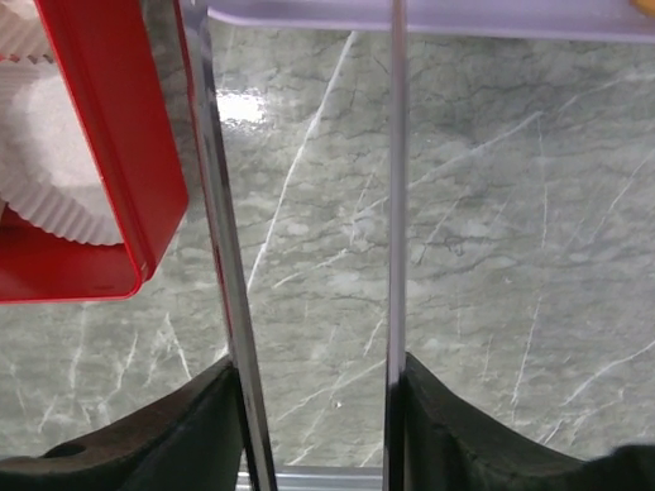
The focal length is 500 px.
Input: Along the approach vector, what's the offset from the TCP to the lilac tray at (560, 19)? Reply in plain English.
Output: In the pointing direction, the distance still to close between the jaws and the lilac tray at (560, 19) is 11.2 centimetres.
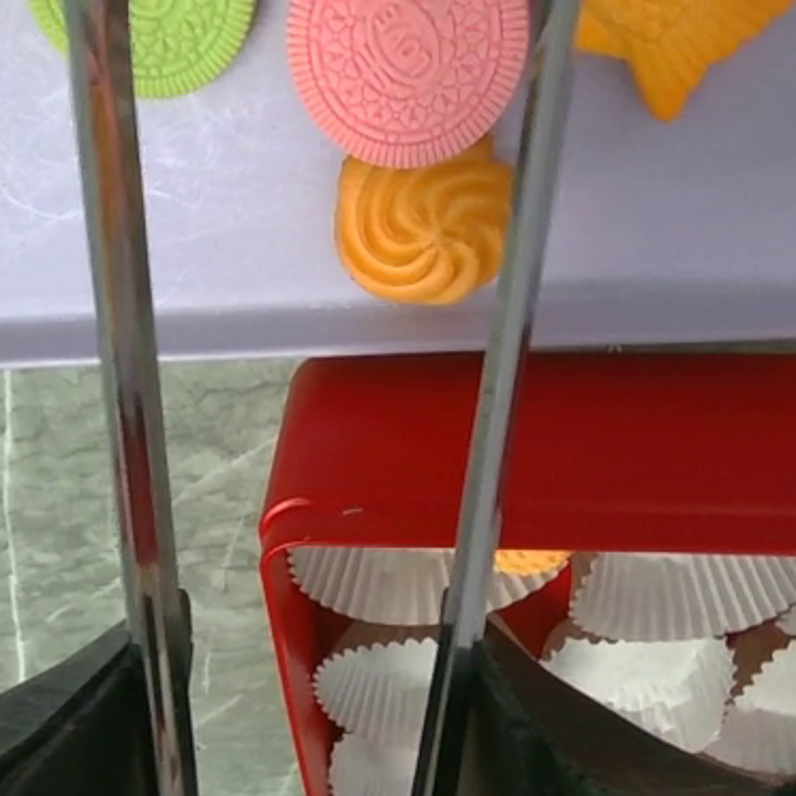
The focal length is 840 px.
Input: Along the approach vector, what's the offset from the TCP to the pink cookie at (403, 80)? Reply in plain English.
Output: In the pointing direction, the distance still to close between the jaws and the pink cookie at (403, 80) is 7.9 centimetres.
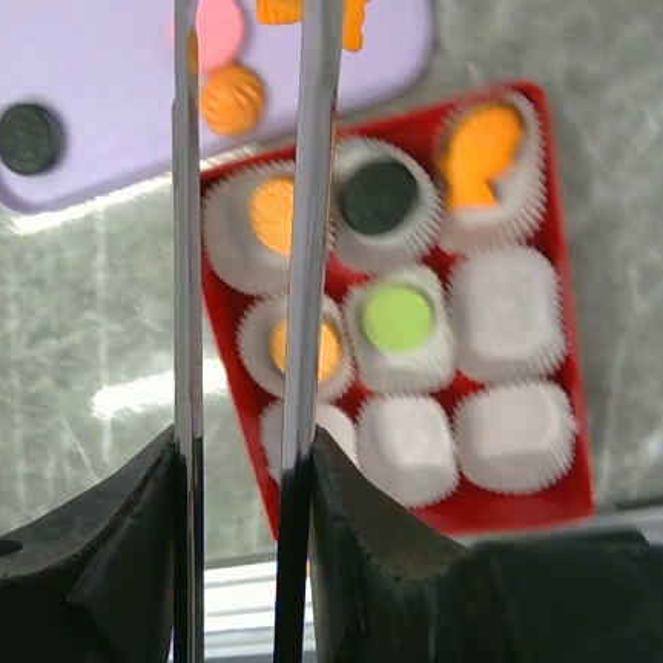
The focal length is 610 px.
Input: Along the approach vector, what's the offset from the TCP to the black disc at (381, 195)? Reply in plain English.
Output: In the pointing direction, the distance still to close between the jaws and the black disc at (381, 195) is 22.7 centimetres.
